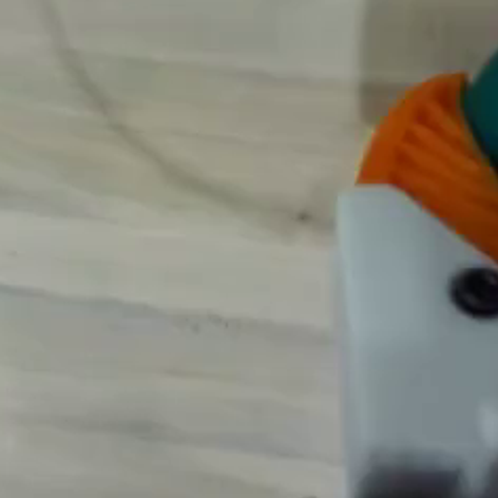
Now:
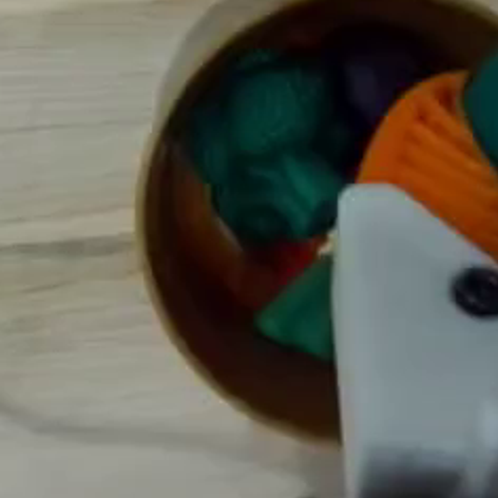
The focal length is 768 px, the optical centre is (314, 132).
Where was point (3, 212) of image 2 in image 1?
out of view
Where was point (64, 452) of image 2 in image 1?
out of view
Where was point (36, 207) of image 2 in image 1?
out of view
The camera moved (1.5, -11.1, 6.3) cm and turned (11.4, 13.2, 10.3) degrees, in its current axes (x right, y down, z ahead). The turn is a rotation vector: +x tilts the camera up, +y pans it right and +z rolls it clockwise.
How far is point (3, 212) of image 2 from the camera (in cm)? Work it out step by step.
Same point in image 1: out of view, so can't triangulate
Depth by eye ≈ 30.8 cm
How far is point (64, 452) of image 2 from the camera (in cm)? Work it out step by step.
Same point in image 1: out of view, so can't triangulate
Depth by eye ≈ 30.6 cm
